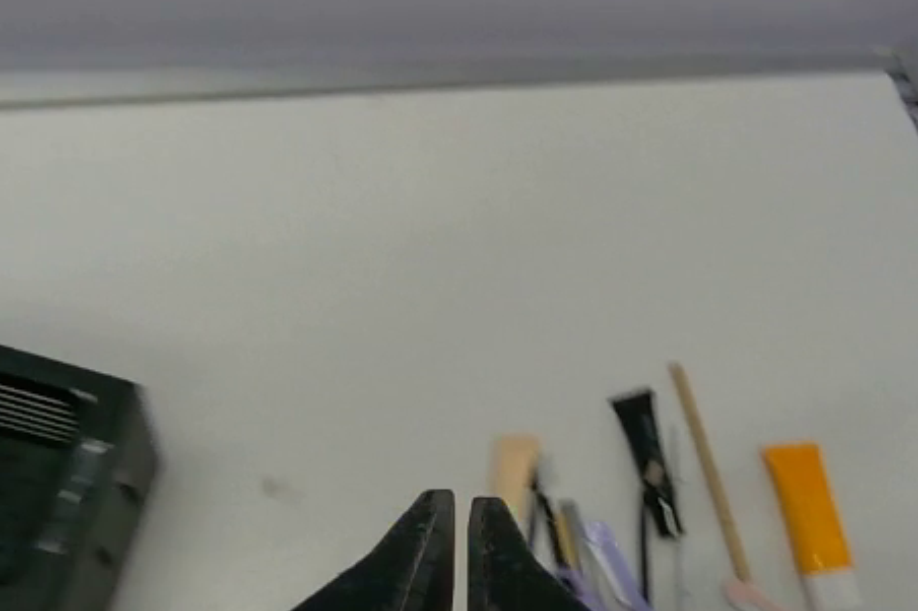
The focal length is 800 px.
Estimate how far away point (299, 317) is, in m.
0.497
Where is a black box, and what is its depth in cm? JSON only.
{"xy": [3, 463], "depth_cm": 38.0}
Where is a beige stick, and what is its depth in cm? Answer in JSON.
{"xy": [675, 368], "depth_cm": 56.4}
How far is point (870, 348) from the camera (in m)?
0.625
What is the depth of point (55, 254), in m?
0.467
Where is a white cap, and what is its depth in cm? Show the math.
Pixel: (833, 591)
Opposite edges: (806, 596), (858, 586)
Span in pixels = sqrt((858 - 806)**2 + (596 - 586)**2) = 53 px
Physical span ~ 3.6 cm
Distance from the camera = focal length * physical span / span in pixels = 800 * 3.6 / 53 = 54.3 cm
